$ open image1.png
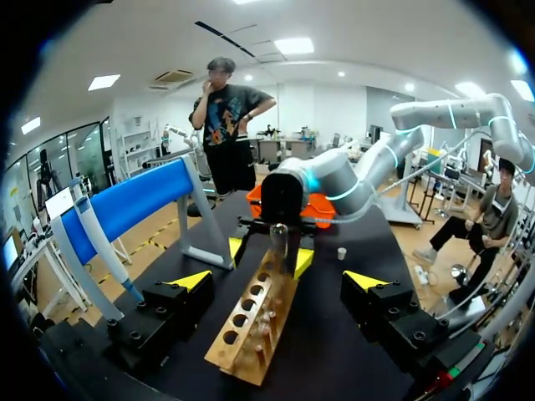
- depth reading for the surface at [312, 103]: 4.41 m.
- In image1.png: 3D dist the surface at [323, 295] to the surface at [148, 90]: 5.31 m.
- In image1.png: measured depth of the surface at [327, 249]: 0.47 m.
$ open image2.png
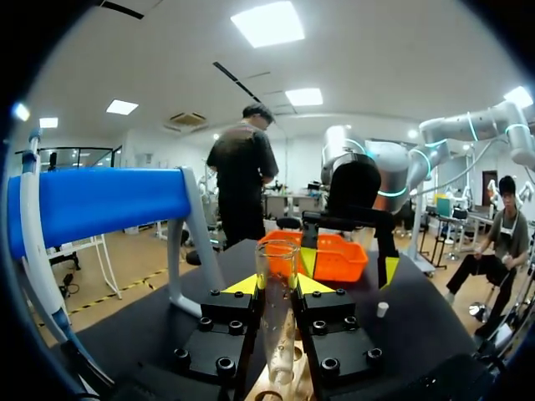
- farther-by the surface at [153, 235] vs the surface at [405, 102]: 0.92 m.
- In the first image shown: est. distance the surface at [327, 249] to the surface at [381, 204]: 2.25 m.
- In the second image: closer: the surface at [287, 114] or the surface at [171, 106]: The surface at [171, 106].
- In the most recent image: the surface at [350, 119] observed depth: 3.42 m.
